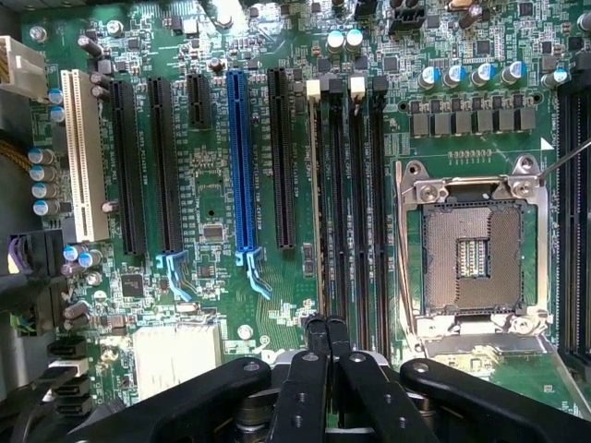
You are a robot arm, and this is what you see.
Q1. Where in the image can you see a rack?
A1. not in the image

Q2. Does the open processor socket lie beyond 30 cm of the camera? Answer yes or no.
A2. no

